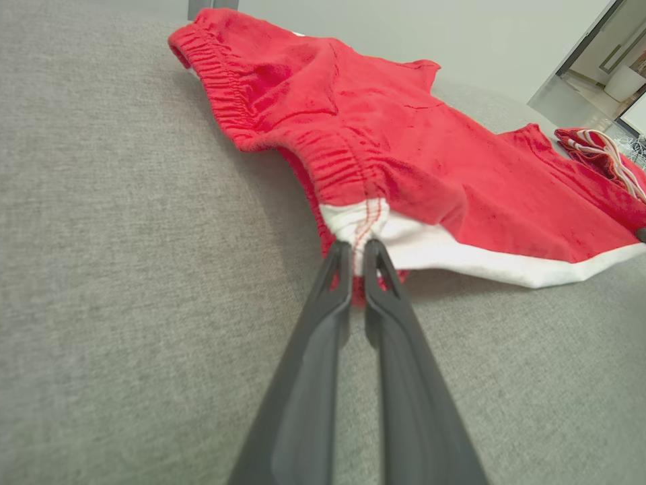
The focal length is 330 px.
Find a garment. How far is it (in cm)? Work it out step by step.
Position in the image: (486, 207)
Edges: (174, 33), (578, 280)
Size in pixels = sqrt((578 - 174)**2 + (280 - 33)**2) = 474 px
Physical size ~ 29.5 cm
Depth = focal length * physical size / size in pixels = 330 * 29.5 / 474 = 20.5 cm
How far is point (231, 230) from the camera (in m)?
0.138
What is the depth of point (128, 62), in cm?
18.7
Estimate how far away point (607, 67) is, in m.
3.777
